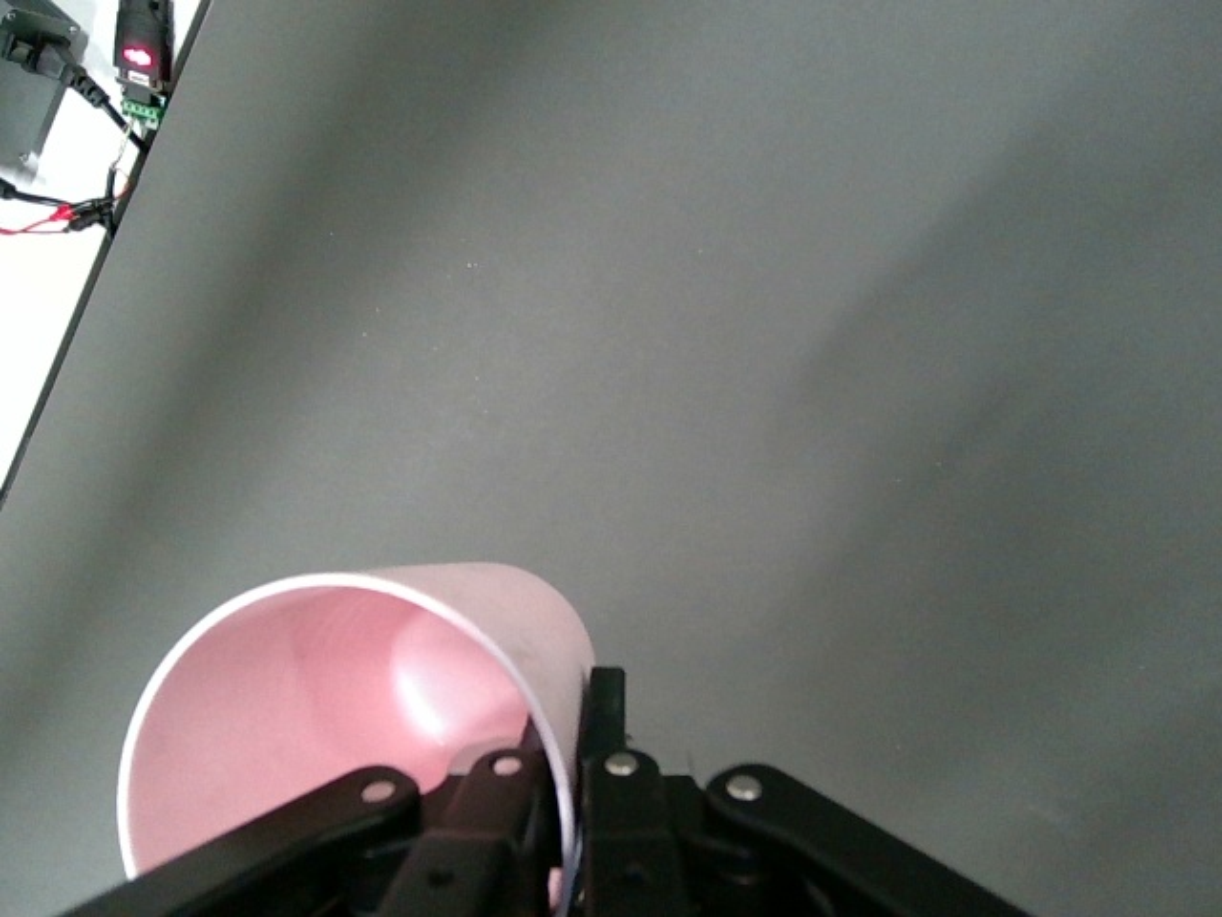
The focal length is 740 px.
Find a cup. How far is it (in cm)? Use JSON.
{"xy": [325, 707], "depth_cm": 19.3}
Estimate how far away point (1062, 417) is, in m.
0.478
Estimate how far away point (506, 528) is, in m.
0.582
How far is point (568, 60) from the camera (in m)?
0.469
